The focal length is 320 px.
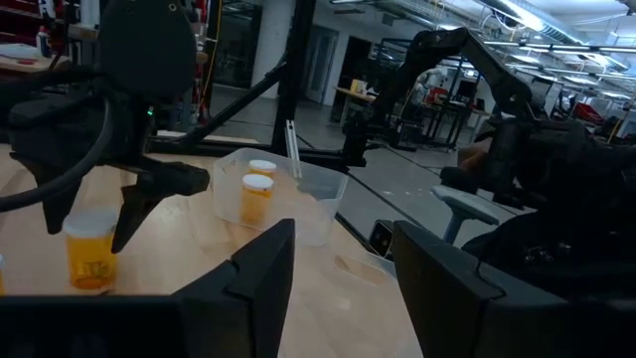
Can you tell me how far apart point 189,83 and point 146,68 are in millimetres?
28

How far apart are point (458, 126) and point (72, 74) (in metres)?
4.66

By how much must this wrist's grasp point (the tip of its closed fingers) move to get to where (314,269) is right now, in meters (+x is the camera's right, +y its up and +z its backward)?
(-0.018, -0.096, -0.313)

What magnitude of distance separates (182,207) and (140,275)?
17.0 cm

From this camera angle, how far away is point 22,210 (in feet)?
1.30

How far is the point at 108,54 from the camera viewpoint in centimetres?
20.5

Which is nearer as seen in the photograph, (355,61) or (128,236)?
(128,236)

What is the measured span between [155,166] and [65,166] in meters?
0.06

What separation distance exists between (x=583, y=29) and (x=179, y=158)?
5692mm

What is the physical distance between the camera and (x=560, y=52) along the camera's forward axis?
449.5cm

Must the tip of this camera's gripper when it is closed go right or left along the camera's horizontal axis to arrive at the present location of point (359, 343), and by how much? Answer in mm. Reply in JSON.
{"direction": "right", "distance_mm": 29}

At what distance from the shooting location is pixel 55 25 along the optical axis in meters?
2.17

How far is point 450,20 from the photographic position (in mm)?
4659

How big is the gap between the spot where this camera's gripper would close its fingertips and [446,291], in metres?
0.04

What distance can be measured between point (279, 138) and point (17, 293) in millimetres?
564

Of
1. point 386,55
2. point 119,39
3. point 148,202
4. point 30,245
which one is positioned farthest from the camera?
point 386,55

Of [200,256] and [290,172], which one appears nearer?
[200,256]

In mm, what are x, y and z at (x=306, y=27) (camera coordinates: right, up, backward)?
(-30, 340, -703)

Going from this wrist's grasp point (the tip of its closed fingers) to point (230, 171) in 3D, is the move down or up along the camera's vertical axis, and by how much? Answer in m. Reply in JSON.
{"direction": "up", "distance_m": 0.036}

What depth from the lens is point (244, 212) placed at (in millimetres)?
480

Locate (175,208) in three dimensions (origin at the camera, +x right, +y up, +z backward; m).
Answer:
(-0.220, -0.040, -0.486)

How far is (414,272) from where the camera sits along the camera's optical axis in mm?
87

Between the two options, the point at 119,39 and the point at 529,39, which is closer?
the point at 119,39

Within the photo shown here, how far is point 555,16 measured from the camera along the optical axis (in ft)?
14.21

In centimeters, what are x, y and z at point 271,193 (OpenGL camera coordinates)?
(-7.3, -1.7, -48.2)

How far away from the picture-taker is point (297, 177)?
576 millimetres

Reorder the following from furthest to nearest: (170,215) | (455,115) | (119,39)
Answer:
1. (455,115)
2. (170,215)
3. (119,39)
